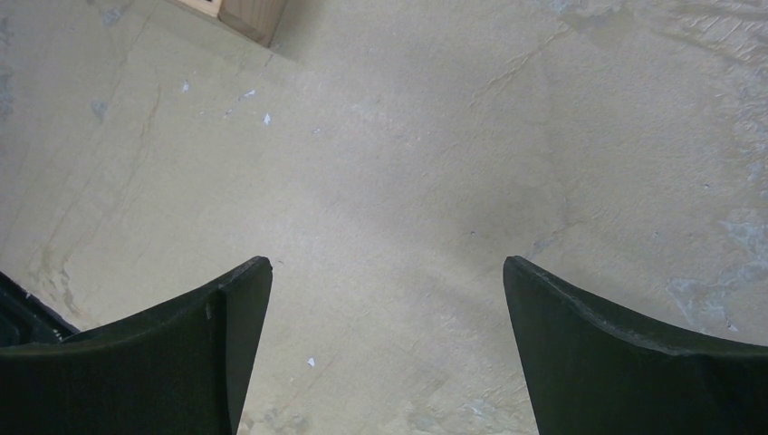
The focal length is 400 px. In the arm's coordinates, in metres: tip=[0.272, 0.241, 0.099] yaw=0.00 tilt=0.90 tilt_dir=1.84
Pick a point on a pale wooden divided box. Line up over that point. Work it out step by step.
Pale wooden divided box: at (244, 22)
Where the gripper would land: (435, 243)
Offset right in the picture ≈ -0.105 m
Offset up in the picture ≈ 0.128 m
Picture right, in the arm's axes = (cos(yaw), sin(yaw)) = (cos(0.00), sin(0.00)) = (1.000, 0.000)
Picture up, in the arm's axes = (-sin(yaw), cos(yaw)) = (0.000, 1.000)
Move = offset right * picture right + offset up * picture up = -0.105 * (1.000, 0.000) + 0.128 * (0.000, 1.000) = (-0.105, 0.128) m
New position = tip + move = (0.272, 0.241) + (-0.105, 0.128) = (0.167, 0.369) m
Distance to move = sqrt((-0.105)^2 + 0.128^2) = 0.166 m
Already lined up (within 0.02 m)? 0.166 >= 0.02, so no
